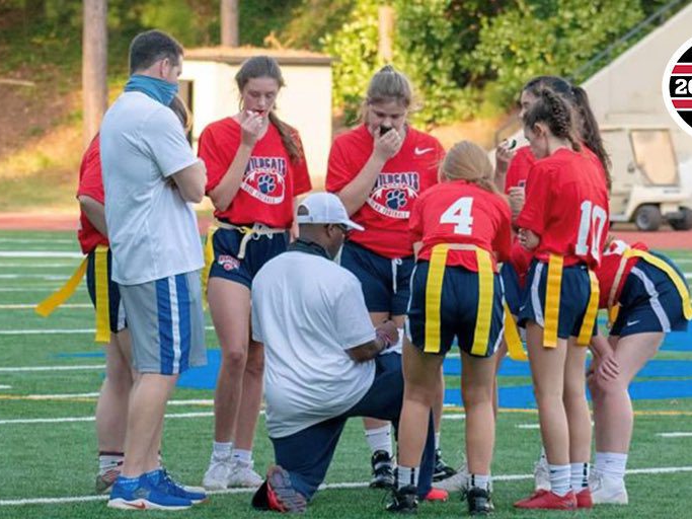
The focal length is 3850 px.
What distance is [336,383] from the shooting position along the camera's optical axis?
51.2 ft

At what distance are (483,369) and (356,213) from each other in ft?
6.23

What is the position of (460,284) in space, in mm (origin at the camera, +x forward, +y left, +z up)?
(15036, -447, -97)

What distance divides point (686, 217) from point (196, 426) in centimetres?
5078

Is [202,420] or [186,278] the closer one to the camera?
[186,278]

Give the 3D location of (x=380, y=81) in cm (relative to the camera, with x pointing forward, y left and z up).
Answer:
(1658, -15, 77)

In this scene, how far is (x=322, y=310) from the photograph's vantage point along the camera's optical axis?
15.6 meters

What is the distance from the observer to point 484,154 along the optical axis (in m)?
15.5

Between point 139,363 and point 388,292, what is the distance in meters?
1.97

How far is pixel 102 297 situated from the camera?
1612 cm

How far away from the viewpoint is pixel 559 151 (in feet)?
51.7

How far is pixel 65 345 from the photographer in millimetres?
29362

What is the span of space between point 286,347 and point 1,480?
1.83 metres

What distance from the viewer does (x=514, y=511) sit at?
1564 cm

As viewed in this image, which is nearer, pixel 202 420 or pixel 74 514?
pixel 74 514

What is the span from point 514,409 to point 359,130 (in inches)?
230

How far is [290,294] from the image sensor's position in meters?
15.7

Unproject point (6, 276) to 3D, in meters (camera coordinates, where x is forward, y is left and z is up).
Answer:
(43.91, 3.87, -0.19)

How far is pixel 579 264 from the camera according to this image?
15789 millimetres

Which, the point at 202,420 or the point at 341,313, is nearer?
the point at 341,313

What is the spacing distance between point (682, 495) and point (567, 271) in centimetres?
146
